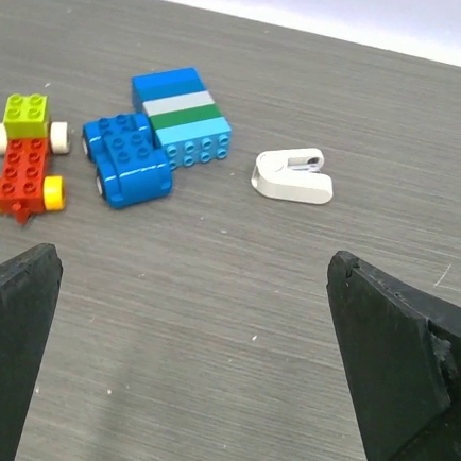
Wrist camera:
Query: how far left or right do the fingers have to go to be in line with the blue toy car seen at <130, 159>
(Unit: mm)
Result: left by 53 mm
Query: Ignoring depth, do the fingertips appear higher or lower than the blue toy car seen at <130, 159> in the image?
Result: lower
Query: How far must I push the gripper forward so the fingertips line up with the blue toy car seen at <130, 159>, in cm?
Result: ~17.9 cm
